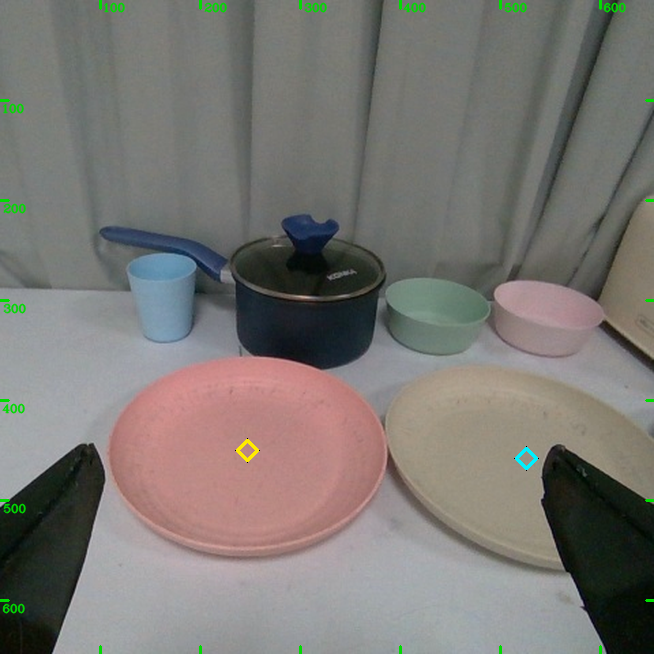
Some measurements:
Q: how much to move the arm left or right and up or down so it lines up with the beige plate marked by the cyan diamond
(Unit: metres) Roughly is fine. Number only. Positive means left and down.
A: -0.22, 0.25
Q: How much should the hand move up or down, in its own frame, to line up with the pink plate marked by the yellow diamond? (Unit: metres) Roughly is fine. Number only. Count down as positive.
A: 0.25
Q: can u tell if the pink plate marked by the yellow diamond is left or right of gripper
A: left
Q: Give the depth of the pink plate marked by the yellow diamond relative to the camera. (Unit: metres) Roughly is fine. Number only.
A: 0.47
